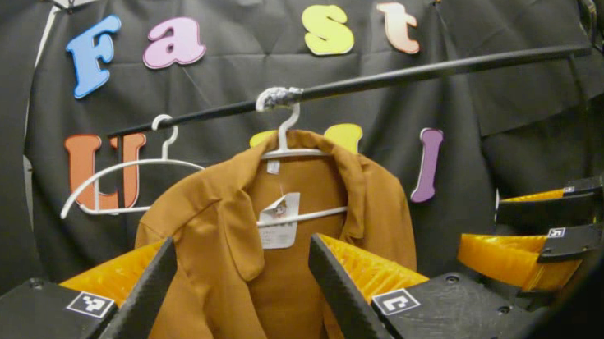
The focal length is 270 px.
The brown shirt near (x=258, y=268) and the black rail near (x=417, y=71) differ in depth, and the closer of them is the black rail.
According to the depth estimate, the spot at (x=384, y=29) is 80 cm from the camera.
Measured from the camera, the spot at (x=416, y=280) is 10 cm away.
